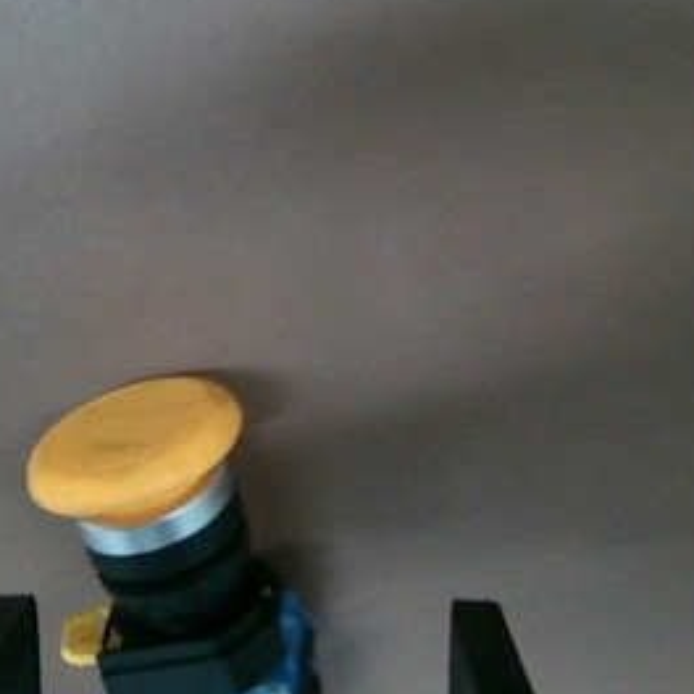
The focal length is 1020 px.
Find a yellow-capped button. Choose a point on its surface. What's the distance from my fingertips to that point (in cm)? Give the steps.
Where the fingertips would meet: at (252, 650), depth ≈ 16.4 cm
Yellow-capped button: at (130, 458), depth ≈ 17.5 cm
Ahead = object depth - fingertip depth = 17.5 - 16.4 = 1.1 cm
Right of the fingertips ≈ -2.2 cm
Down from the fingertips ≈ -2.9 cm
Straight-line distance = sqrt(ahead^2 + right^2 + down^2) = sqrt(1.1^2 + (-2.2)^2 + (-2.9)^2) = 3.8 cm
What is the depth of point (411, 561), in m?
0.209
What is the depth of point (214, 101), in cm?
18.1
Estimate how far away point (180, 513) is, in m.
0.172
